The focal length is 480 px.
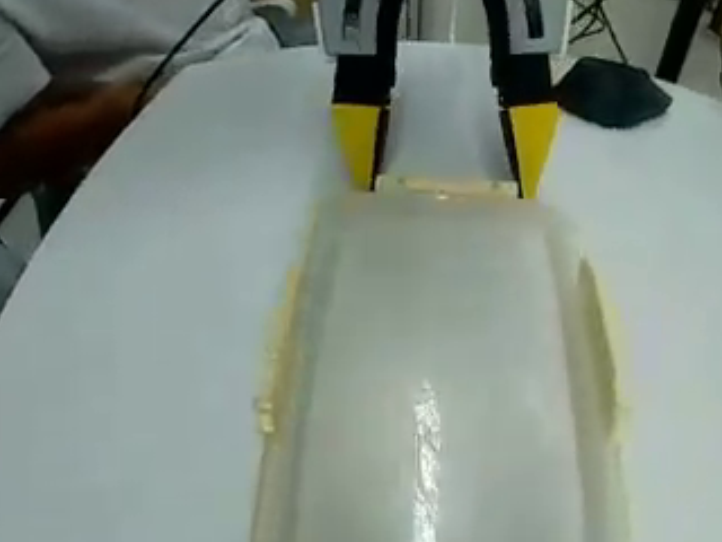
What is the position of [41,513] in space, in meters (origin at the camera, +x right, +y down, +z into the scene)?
(-0.130, 0.080, 0.138)

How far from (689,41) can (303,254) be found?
67.9 centimetres

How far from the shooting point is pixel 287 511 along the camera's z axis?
0.431ft

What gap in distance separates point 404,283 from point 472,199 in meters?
0.060

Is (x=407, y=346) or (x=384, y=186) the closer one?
(x=407, y=346)

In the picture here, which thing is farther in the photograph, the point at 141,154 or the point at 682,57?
the point at 682,57

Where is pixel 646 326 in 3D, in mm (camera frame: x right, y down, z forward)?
(116, 17, 170)

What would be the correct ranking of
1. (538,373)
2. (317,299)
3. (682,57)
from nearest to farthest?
(538,373), (317,299), (682,57)

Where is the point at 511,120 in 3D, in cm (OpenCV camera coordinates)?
(6.0, -6.8, 19.1)

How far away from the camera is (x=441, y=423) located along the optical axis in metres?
0.147

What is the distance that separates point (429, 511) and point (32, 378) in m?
0.188

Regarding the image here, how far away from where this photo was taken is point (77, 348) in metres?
0.189

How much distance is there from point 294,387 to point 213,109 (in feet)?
0.814

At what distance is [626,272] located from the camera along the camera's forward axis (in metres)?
0.191

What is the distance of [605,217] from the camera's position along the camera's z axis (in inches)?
8.54

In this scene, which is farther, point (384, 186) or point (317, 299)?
point (384, 186)

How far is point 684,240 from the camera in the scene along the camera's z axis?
0.678 feet

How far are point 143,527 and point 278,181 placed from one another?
177 mm

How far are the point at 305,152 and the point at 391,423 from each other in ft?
0.569

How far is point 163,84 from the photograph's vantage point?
548 millimetres

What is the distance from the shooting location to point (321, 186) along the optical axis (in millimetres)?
243

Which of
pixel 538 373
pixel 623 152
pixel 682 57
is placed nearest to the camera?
pixel 538 373

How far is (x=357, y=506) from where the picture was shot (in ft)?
0.427
